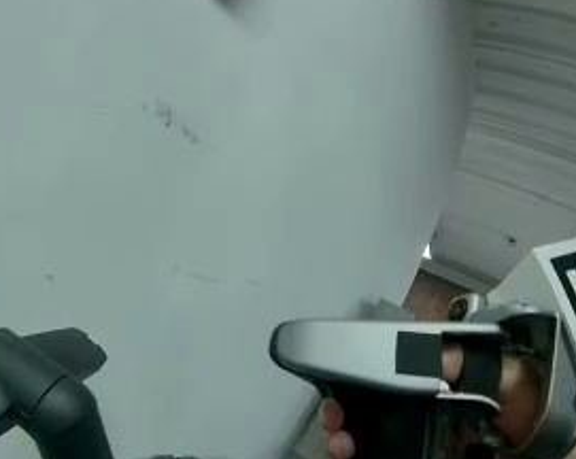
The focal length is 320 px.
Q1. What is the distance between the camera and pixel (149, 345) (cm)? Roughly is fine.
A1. Approx. 36 cm.

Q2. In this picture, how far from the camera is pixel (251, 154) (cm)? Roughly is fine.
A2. Approx. 44 cm.

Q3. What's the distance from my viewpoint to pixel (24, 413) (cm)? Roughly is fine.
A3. Approx. 9 cm.

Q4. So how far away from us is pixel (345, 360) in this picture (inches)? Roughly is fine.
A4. Approx. 5 in.

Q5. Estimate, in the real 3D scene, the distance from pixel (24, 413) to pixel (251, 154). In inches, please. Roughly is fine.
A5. Approx. 16 in.

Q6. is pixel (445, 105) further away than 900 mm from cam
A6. Yes.

